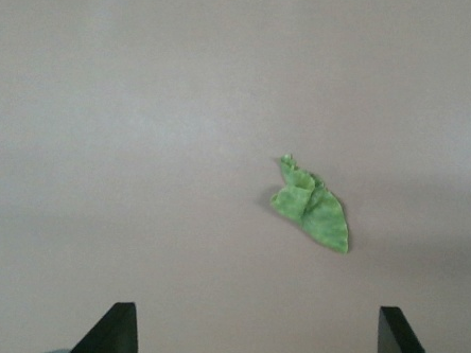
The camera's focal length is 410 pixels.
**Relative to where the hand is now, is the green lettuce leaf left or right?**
right

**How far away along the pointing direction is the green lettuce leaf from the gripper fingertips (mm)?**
360 mm

